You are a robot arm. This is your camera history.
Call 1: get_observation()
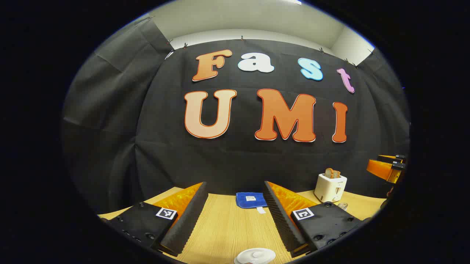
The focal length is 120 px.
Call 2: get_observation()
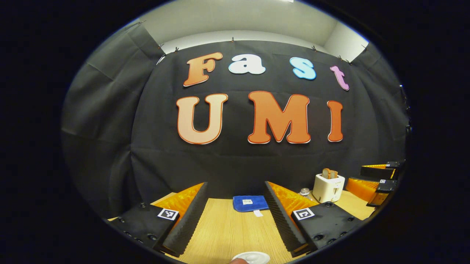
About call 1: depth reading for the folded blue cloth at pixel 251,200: 56 cm.
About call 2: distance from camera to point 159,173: 63 cm.
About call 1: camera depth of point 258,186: 65 cm.
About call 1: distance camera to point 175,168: 66 cm.
